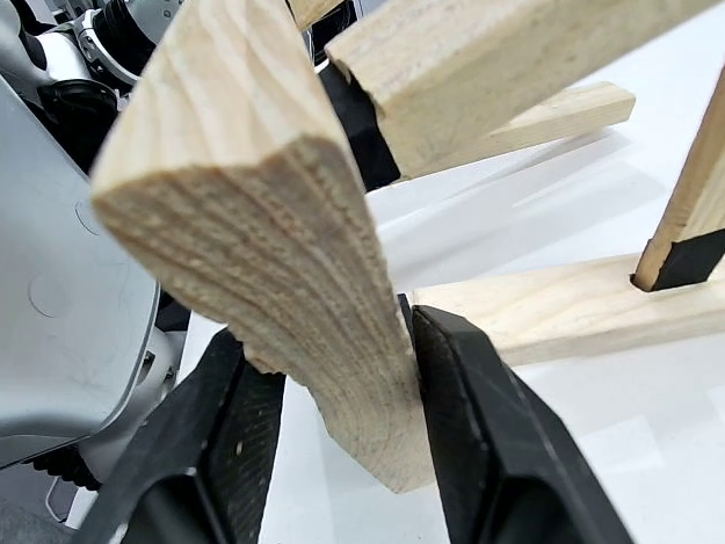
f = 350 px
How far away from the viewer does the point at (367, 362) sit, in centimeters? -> Roughly 6.9 centimeters.
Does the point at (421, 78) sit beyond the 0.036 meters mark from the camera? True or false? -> True.
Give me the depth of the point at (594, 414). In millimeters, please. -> It's 148 millimeters away.
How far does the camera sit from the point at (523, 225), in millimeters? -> 242 millimeters.
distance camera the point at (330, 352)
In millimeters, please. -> That's 64 millimeters.
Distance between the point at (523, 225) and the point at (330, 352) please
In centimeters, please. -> Approximately 21.7 centimeters.
